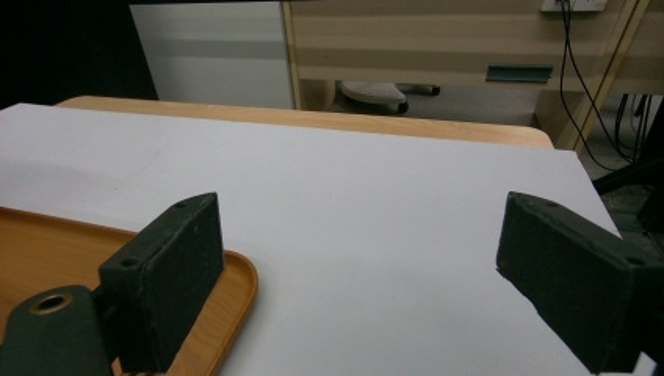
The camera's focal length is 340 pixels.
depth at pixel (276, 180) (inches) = 13.1
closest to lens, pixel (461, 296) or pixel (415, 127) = pixel (461, 296)
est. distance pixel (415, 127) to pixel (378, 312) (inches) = 11.9
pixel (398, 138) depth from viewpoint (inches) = 15.2
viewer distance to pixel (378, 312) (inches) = 8.2
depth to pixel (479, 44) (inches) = 47.0
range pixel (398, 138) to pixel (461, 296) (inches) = 8.4
